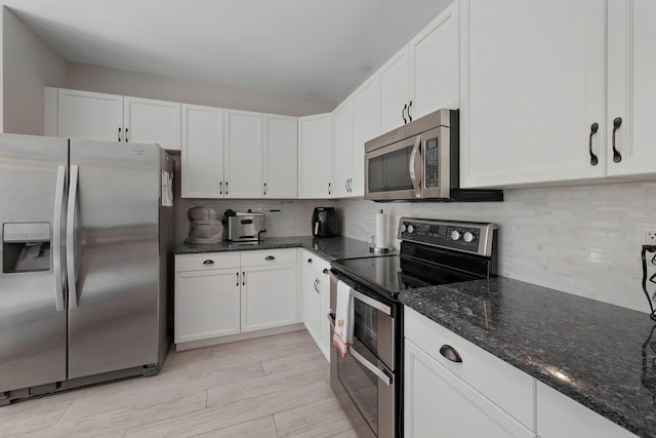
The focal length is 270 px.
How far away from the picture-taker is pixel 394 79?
5.90ft

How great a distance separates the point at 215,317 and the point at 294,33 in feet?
8.25

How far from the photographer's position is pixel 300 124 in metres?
3.06

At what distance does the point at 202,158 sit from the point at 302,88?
1395 millimetres

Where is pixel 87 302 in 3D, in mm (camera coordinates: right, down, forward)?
(-1685, 582, 1915)

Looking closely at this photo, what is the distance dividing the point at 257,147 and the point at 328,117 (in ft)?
2.70

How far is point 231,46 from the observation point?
7.68 feet

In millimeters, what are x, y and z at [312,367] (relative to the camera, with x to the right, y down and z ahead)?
(-128, 1194, 2193)

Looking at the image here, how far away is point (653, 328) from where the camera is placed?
830 millimetres

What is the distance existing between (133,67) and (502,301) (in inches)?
140

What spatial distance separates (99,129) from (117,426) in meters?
2.30

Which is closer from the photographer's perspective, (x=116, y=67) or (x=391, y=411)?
(x=391, y=411)

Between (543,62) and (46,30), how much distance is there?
334 centimetres

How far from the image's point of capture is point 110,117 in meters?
2.45

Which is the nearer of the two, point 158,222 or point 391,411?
point 391,411

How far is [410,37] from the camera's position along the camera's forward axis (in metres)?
2.24

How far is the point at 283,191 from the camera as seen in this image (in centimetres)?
303

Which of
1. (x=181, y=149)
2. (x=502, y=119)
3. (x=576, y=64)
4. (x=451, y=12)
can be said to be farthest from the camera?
(x=181, y=149)

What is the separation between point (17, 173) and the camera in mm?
1761

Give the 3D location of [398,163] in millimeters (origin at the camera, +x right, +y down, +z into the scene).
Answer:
(426, -336, 1657)

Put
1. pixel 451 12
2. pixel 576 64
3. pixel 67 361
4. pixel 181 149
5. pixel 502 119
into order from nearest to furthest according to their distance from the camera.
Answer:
pixel 576 64 < pixel 502 119 < pixel 451 12 < pixel 67 361 < pixel 181 149

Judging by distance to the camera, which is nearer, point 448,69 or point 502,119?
point 502,119

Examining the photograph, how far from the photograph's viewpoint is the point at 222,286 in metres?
2.51
